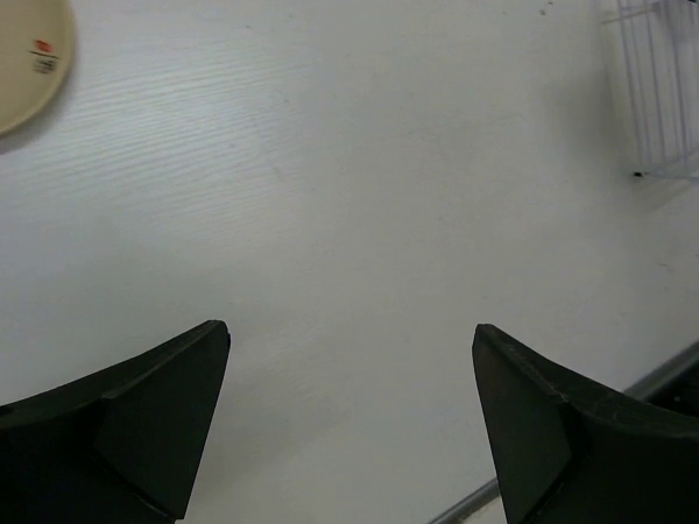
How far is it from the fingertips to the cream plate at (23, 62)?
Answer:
291 millimeters
